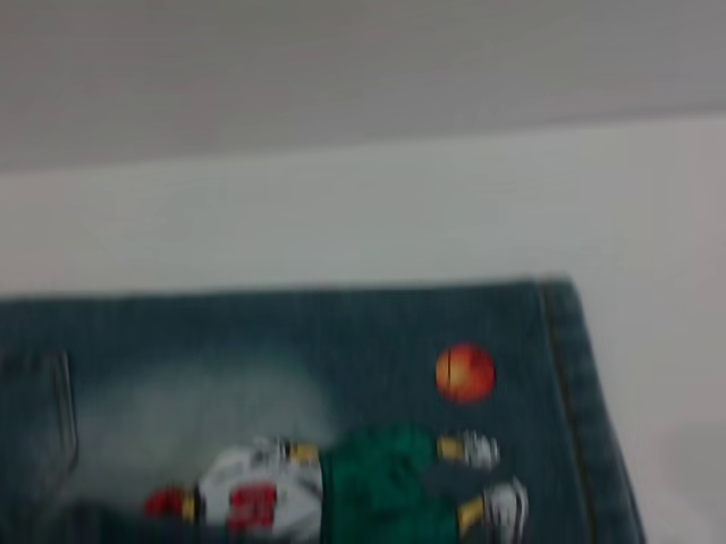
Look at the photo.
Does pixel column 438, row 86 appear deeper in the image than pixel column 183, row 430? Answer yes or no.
Yes.
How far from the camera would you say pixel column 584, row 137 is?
Approx. 0.406 m.
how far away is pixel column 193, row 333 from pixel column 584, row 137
Approx. 0.249 m.
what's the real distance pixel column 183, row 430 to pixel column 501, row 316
Approx. 0.162 m.
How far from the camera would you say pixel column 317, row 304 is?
Approx. 0.349 m.
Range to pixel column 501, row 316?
Approx. 0.328 m.
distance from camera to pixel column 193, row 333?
Approx. 0.352 m.
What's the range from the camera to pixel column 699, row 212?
Approx. 0.355 m.
